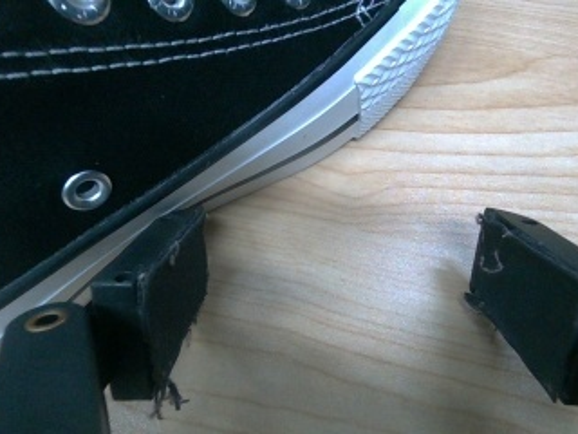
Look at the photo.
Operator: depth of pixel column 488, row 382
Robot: The camera is 0.093 m from pixel column 488, row 382.
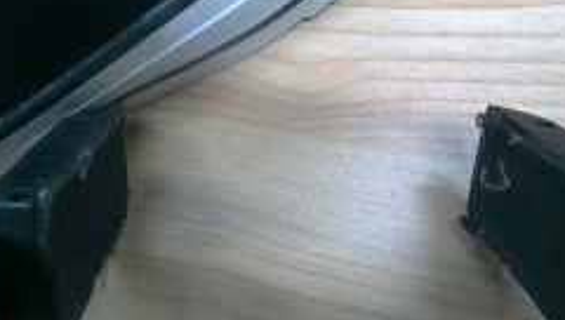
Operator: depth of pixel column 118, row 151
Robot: The camera is 0.083 m from pixel column 118, row 151.
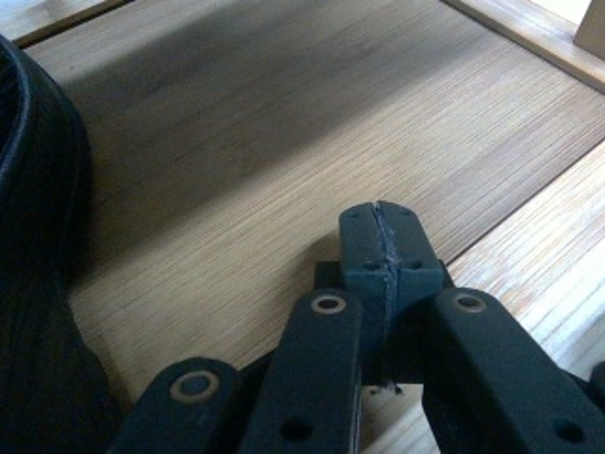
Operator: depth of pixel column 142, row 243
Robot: The camera is 0.130 m from pixel column 142, row 243.
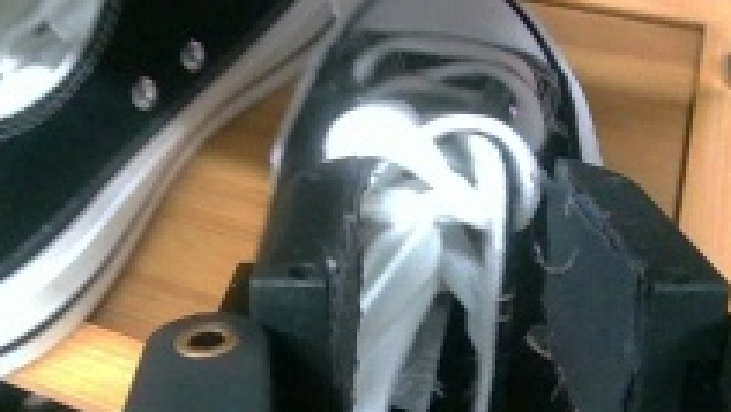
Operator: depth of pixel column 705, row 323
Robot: The camera is 0.073 m from pixel column 705, row 323.
